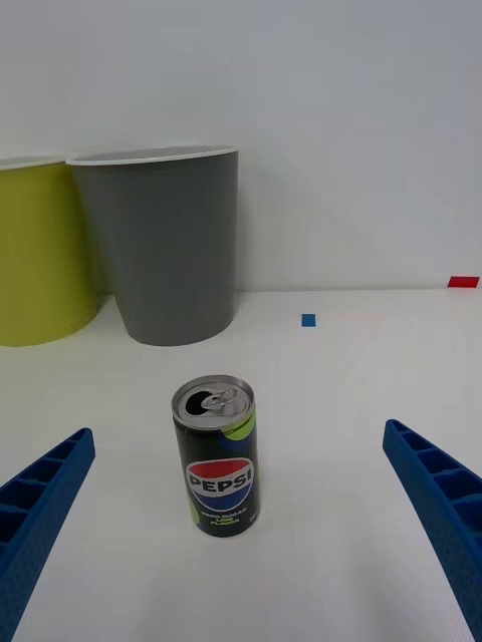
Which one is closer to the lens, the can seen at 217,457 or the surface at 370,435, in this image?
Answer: can seen at 217,457
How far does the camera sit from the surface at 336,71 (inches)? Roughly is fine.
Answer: 20
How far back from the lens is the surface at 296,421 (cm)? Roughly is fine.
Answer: 37
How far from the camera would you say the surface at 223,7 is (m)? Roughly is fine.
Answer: 0.48
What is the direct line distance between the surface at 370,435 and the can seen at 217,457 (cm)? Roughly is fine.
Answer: 17
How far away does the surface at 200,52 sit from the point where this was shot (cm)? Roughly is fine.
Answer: 50
